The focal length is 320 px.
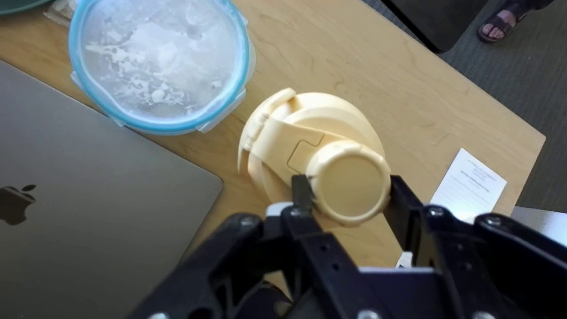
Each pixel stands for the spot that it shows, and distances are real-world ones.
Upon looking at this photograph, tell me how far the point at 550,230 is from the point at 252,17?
0.569m

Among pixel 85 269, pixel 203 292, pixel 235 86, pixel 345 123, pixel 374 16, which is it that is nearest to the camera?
pixel 203 292

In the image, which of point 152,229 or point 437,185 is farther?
point 437,185

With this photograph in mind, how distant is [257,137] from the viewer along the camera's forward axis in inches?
7.26

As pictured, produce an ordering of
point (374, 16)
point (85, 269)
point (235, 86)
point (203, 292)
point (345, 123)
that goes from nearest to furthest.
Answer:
point (203, 292), point (345, 123), point (235, 86), point (85, 269), point (374, 16)

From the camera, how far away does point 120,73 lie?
0.306 m

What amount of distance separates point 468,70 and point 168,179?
1.439 metres

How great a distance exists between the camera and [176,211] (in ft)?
1.220

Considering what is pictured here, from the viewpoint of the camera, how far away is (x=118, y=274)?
357 millimetres

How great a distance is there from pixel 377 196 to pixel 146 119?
0.771 ft

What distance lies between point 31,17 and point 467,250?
18.06 inches

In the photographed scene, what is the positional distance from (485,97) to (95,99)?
50.4 cm

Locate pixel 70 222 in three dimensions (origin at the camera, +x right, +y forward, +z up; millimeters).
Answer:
(-230, 348, -66)

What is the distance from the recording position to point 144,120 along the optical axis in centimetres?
30.3

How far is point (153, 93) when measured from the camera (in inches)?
12.30

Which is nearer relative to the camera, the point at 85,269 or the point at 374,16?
the point at 85,269

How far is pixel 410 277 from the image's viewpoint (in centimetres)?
9.3

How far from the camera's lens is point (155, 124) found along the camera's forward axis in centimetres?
30.4

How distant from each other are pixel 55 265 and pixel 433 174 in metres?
0.478

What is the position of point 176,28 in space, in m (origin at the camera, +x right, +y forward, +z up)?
(-0.108, 0.319, 0.130)

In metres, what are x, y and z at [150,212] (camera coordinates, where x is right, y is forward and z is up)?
(-0.153, 0.366, -0.059)

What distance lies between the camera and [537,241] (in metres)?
0.106
